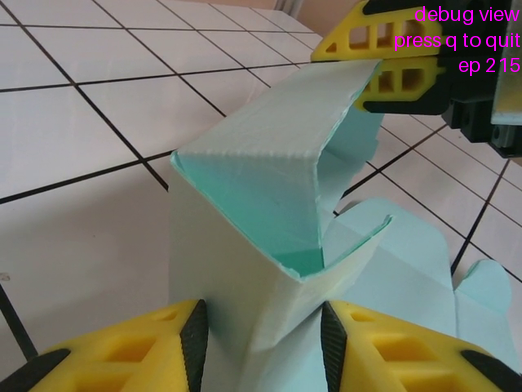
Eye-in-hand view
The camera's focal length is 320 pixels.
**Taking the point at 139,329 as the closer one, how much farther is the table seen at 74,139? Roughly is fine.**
14 cm.

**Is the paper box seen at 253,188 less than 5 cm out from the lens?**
No.

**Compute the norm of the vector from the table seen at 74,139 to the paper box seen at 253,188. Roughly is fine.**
19 cm.

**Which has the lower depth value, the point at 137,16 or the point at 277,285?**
The point at 277,285.

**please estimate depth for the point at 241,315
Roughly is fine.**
8 cm.

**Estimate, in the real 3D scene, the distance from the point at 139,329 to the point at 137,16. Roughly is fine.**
42 cm.

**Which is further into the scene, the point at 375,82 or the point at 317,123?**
The point at 375,82.

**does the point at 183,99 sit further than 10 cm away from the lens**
Yes.

